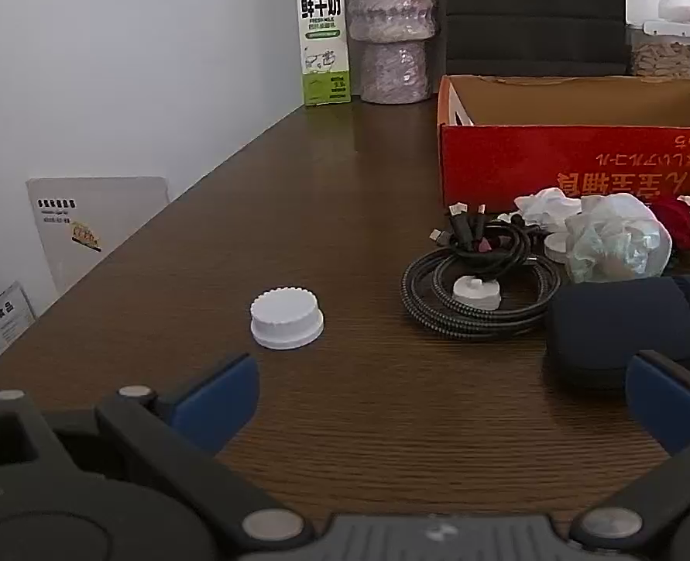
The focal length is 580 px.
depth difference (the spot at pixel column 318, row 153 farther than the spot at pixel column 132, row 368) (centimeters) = 31.7
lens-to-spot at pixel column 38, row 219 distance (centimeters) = 130.1
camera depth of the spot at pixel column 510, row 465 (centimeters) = 21.9
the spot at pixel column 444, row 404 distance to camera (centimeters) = 25.8
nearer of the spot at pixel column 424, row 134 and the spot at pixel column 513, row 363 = spot at pixel column 513, row 363
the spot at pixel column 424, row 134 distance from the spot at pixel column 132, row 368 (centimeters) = 46.6
